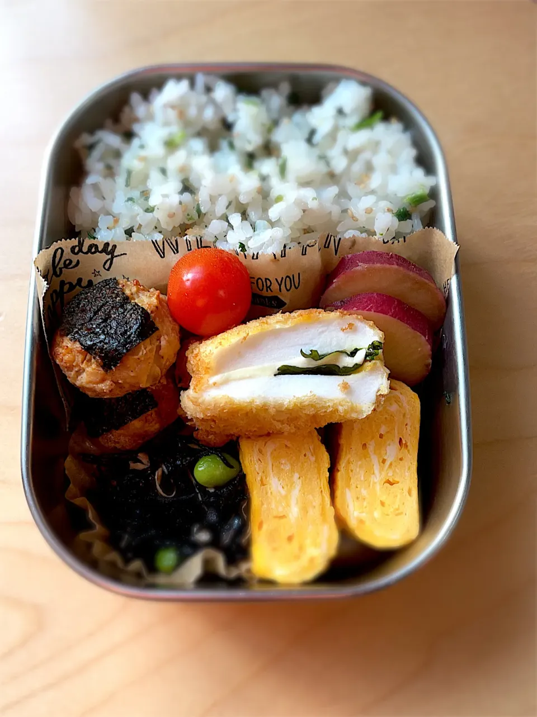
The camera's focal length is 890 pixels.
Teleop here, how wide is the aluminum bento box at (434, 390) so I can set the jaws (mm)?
142
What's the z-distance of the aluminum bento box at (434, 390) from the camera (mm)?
271
